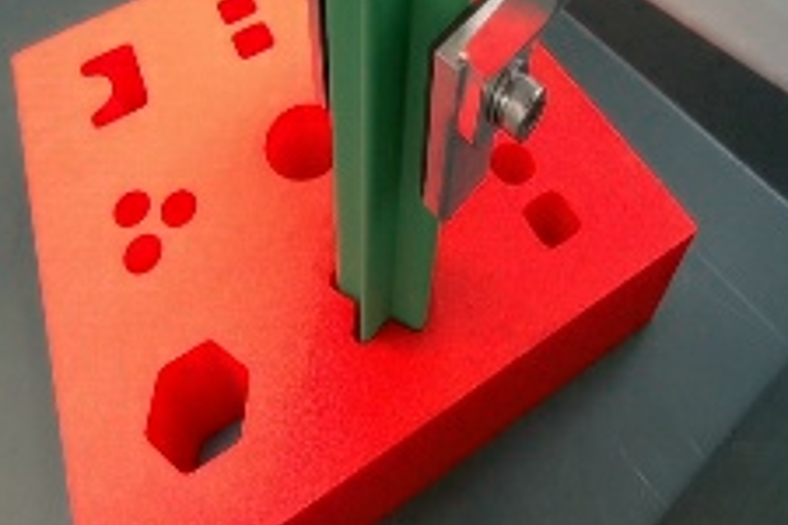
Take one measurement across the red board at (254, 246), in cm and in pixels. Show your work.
Real span ≈ 23.7 cm
Edges: (88, 21), (427, 480)
Span in the image = √((427 − 88)² + (480 − 21)²) = 571 px
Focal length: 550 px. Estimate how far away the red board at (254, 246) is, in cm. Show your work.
Distance = focal length × real span ÷ span in the image = 550 × 23.7 ÷ 571 = 22.8 cm
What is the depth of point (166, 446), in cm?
19.1
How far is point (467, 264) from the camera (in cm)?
20.3
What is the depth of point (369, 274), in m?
0.168
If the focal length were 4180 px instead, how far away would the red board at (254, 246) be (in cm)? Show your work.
Distance = focal length × real span ÷ span in the image = 4180 × 23.7 ÷ 571 = 173.5 cm
